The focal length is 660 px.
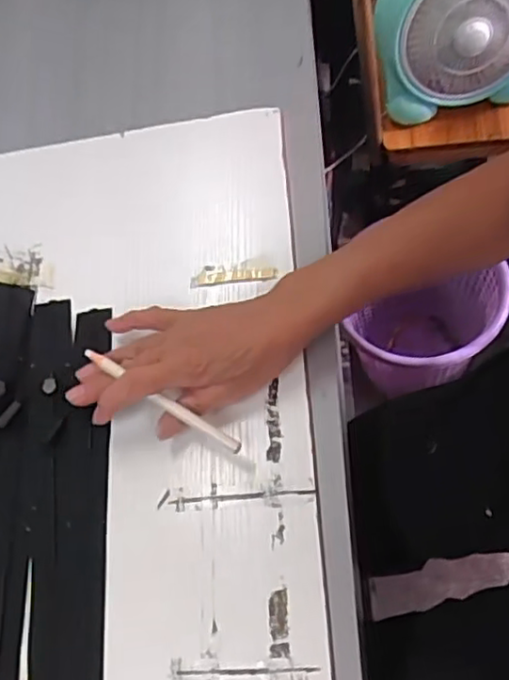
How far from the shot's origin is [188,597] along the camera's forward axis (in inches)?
17.26

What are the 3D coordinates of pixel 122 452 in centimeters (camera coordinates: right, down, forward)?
(-9.9, 8.6, 49.7)

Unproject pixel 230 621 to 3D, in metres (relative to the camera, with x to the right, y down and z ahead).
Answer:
(-0.016, 0.188, 0.428)

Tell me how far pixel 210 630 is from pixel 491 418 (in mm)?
284

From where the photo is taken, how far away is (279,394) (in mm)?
492

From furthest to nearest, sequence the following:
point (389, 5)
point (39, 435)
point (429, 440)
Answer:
1. point (389, 5)
2. point (429, 440)
3. point (39, 435)

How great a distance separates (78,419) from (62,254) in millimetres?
297

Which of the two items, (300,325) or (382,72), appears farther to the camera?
(382,72)

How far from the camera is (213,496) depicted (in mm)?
467

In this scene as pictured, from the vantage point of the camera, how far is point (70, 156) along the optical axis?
2.126ft

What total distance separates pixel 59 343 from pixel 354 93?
1006 mm

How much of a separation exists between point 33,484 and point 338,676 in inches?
10.03

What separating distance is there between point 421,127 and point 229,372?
2.182 ft

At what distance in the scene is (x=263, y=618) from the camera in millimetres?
425

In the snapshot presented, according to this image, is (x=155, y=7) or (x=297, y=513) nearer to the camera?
(x=297, y=513)

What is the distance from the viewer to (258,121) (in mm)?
630

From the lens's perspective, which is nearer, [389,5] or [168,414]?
[168,414]

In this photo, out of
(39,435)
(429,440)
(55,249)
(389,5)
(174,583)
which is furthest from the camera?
(389,5)

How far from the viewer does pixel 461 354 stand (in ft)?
3.183

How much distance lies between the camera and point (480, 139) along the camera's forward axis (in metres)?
0.967

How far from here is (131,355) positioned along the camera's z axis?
1.594 ft

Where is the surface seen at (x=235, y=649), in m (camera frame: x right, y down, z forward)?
(-0.012, 0.203, 0.419)

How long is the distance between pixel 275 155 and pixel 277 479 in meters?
0.348
